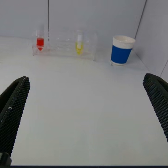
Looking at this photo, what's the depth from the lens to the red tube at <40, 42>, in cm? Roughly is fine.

I'd say 55 centimeters.

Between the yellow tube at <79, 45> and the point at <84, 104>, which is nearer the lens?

The point at <84, 104>.

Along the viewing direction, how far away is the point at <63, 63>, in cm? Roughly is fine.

53 centimeters, roughly.

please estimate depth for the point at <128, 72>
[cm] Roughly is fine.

Around 53 centimeters.

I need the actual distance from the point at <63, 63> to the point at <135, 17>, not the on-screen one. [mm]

Close to 388 millimeters.

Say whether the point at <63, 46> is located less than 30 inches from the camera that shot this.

Yes

